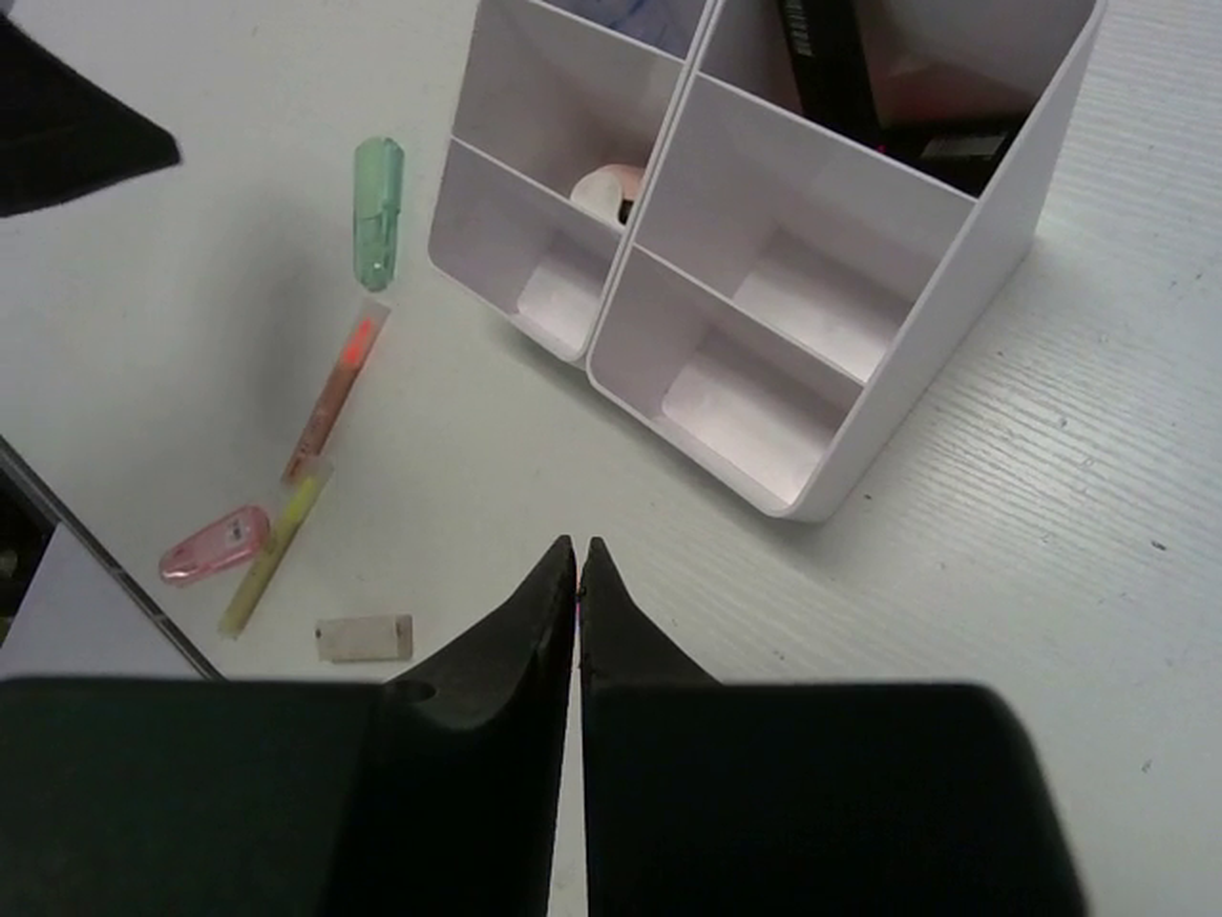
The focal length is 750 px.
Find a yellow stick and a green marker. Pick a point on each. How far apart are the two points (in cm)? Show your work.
Yellow stick: at (316, 472), depth ≈ 41.7 cm
Green marker: at (379, 157), depth ≈ 41.5 cm
Offset across the image ≈ 17.9 cm
Depth offset = 41.7 - 41.5 = 0.2 cm
Straight-line distance = √(offset across the image² + depth offset²) = √(17.9² + 0.2²) = 17.9 cm
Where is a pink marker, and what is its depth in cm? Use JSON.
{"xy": [226, 543], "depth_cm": 42.7}
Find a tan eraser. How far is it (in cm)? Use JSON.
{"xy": [346, 639], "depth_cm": 38.7}
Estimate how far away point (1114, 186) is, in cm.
27.4
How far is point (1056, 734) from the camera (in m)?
0.260
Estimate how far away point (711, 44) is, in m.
0.221
